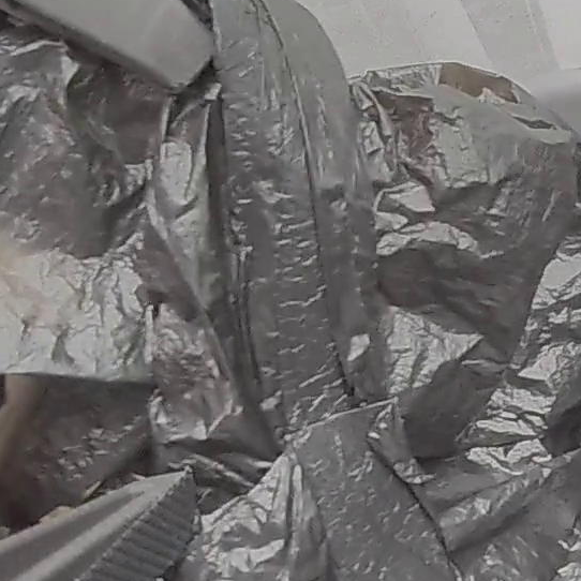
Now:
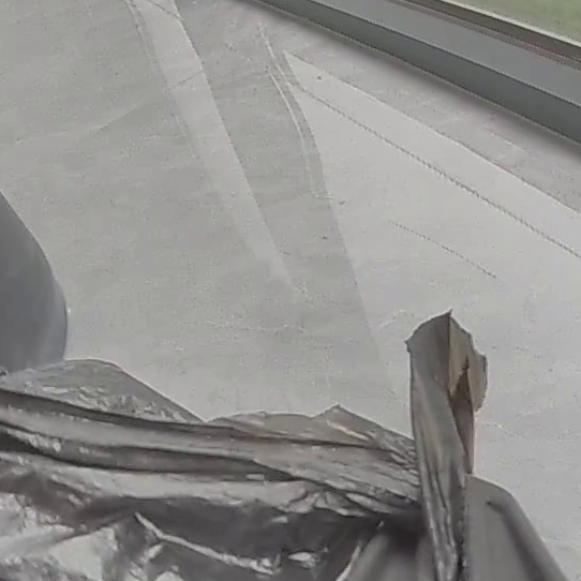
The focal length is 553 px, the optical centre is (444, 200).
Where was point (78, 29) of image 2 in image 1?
out of view
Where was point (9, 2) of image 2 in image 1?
out of view
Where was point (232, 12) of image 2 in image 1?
out of view
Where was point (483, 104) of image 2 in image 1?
out of view
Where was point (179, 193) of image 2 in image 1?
[446, 13]
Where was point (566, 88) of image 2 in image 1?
out of view
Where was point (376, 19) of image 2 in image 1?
out of view
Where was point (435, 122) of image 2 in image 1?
out of view
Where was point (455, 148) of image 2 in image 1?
out of view
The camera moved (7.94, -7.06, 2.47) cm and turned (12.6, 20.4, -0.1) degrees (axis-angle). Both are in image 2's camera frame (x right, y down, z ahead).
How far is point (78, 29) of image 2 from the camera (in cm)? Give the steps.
Match in image 1: out of view, so can't triangulate
Depth by eye ≈ 102.2 cm
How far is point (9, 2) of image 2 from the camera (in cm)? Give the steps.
Match in image 1: out of view, so can't triangulate
Depth by eye ≈ 131.6 cm
